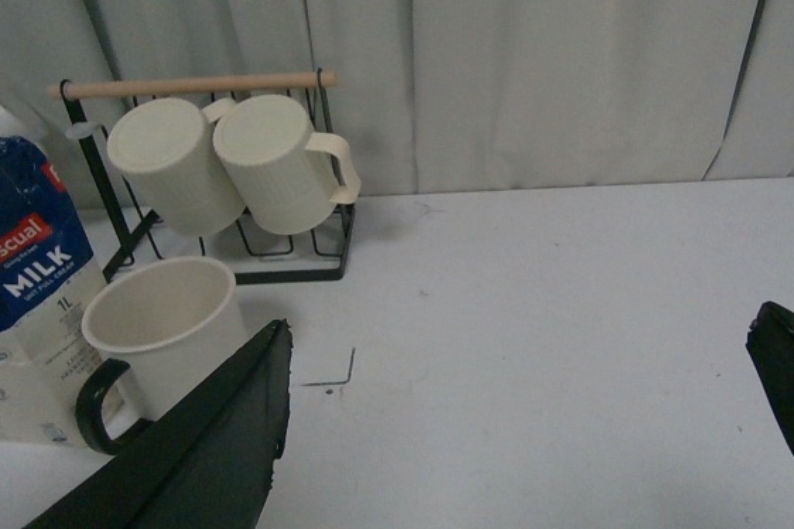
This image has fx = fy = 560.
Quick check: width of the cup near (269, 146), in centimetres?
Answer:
8.4
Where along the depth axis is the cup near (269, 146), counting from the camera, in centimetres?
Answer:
42.5
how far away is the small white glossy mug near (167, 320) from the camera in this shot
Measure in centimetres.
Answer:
42.0
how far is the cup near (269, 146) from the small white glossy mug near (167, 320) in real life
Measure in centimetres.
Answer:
15.1
